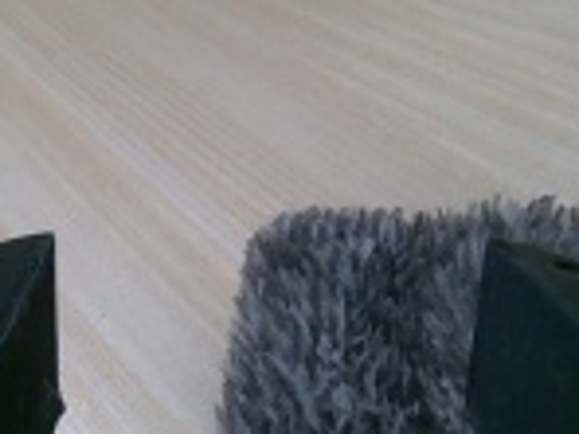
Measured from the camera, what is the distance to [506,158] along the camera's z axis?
0.595ft

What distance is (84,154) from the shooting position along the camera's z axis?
0.708ft

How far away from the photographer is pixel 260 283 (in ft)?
0.423

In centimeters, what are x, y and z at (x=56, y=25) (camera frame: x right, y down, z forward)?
(-7.0, -5.7, 24.9)

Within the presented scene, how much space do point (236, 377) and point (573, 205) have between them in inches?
3.16

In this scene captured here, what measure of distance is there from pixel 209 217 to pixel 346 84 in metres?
0.046

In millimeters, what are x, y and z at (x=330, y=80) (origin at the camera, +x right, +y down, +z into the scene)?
(9, -33, 207)

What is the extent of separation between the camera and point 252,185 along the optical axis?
19.5cm

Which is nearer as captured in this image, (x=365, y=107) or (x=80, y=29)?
(x=365, y=107)

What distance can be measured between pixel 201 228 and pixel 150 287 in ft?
0.058

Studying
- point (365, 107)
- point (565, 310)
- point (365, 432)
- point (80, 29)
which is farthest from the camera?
point (80, 29)

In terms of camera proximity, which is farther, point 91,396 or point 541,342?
point 91,396

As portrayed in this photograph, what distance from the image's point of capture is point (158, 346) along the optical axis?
17.7 centimetres

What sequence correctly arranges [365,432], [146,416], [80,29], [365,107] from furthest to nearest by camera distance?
[80,29]
[365,107]
[146,416]
[365,432]

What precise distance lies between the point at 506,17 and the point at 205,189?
0.079m

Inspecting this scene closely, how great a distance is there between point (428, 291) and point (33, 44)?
173 mm

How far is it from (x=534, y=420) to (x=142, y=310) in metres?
0.111

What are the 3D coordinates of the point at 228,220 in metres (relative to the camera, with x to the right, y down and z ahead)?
(-0.014, 0.001, 0.191)

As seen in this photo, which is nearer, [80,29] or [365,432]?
[365,432]

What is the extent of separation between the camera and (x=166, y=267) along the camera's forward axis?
0.188 meters

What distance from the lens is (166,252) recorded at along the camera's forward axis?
0.191 metres

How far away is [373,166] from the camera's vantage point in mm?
189

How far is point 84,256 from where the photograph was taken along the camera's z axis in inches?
7.73
